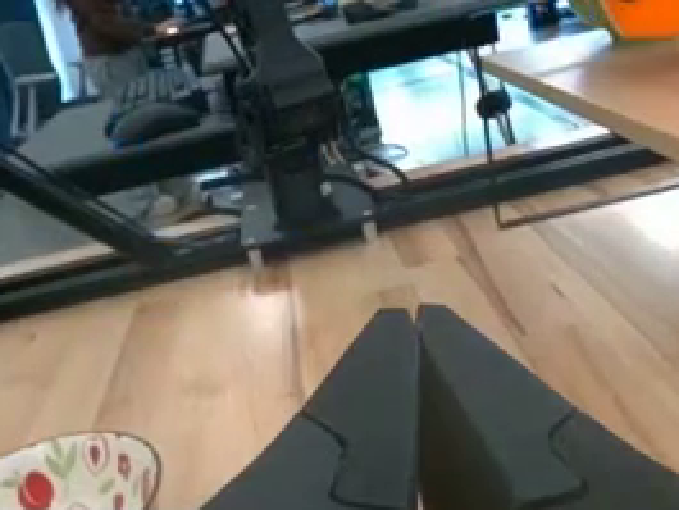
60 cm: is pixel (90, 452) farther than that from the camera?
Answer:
no
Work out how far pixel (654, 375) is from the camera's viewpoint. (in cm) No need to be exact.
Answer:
47 cm
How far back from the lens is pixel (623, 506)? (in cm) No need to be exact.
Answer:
6 cm
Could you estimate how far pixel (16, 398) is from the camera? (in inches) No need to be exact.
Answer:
24 in
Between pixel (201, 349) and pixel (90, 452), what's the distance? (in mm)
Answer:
199 mm
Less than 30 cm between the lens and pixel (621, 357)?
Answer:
no
